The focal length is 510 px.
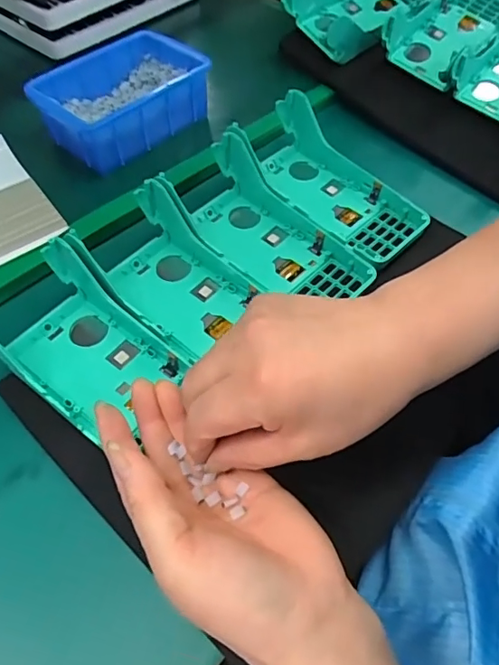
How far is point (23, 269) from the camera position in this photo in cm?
38.2

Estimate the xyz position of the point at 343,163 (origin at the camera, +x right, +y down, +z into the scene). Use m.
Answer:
(0.083, -0.149, 0.445)

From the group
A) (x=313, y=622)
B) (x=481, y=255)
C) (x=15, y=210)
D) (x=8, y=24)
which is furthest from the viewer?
(x=8, y=24)

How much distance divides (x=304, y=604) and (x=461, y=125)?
457 millimetres

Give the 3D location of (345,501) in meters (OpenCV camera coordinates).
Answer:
(0.065, 0.113, 0.339)

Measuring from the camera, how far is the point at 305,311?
0.23 m

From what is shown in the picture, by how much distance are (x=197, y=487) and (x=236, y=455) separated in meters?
0.03

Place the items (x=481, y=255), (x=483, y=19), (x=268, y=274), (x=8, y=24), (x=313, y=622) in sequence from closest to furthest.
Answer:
(x=313, y=622) < (x=481, y=255) < (x=268, y=274) < (x=483, y=19) < (x=8, y=24)

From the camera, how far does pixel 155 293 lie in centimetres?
37.9

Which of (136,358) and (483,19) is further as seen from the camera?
(483,19)

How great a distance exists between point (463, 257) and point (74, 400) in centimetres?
24.7

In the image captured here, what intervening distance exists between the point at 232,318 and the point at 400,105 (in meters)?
0.30

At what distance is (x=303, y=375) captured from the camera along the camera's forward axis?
0.21 meters

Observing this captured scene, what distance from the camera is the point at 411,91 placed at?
1.652 ft

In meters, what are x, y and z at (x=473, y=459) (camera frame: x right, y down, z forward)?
(0.145, 0.082, 0.327)

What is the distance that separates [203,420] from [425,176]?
14.25 inches

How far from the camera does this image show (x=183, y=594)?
20.2 centimetres

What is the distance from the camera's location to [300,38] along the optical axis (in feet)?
1.75

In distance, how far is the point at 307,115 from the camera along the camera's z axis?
44.3 centimetres

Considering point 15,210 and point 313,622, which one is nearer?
point 313,622

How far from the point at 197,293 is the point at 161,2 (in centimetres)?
45.6

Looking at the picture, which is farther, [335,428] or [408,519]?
[408,519]

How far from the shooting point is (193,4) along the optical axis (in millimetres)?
642
